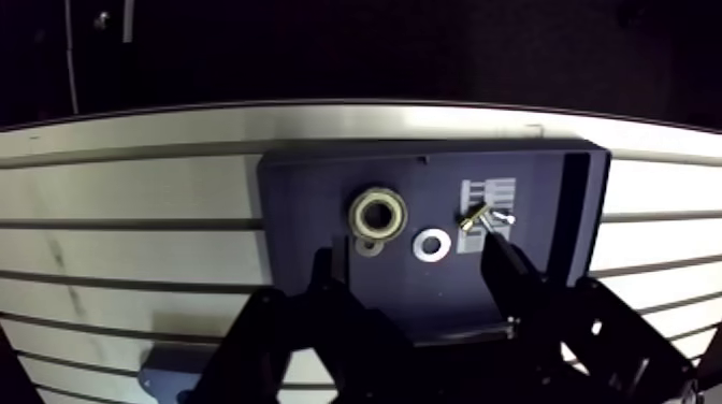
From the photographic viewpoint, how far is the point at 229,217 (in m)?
0.254

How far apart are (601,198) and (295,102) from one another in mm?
197

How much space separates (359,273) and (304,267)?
36 mm

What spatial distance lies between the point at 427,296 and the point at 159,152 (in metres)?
0.200

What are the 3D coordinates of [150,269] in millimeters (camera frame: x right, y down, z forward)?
(-138, 45, 268)

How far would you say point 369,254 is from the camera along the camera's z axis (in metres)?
0.257

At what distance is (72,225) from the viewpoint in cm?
25.5

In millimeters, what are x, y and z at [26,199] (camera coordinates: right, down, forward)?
(-241, -5, 243)

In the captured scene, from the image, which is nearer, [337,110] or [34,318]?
[337,110]

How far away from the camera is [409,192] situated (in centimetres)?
24.4

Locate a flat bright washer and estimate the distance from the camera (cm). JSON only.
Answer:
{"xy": [432, 245], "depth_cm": 25.8}

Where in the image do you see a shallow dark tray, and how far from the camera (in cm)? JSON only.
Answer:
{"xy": [306, 188], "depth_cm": 24.2}

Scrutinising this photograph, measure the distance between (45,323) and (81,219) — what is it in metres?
0.136

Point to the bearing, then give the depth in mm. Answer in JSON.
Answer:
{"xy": [378, 213], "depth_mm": 246}

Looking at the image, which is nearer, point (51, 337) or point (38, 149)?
point (38, 149)

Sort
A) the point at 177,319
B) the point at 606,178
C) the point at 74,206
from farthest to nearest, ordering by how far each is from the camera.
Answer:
the point at 177,319 → the point at 74,206 → the point at 606,178

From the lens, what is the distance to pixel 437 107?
23.1 cm

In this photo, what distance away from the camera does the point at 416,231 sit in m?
0.255

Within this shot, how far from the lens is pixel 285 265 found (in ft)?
0.822

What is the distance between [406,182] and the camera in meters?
0.242
